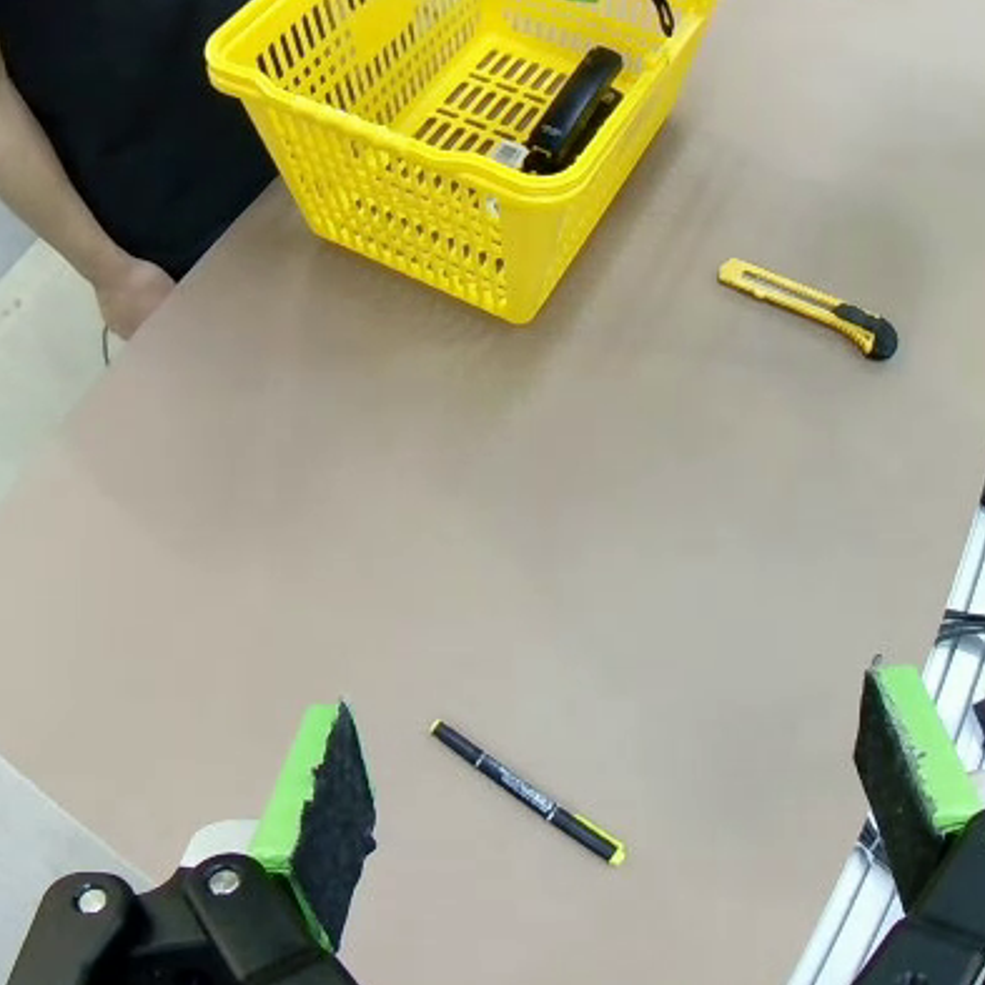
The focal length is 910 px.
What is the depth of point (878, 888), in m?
0.595
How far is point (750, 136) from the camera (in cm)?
74.9
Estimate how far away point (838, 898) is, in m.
0.592
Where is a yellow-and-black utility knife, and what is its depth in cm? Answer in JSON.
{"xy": [865, 329], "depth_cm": 64.6}
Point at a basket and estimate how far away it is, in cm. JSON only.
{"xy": [402, 53], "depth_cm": 67.7}
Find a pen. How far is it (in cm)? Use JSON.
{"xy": [537, 800], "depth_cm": 48.6}
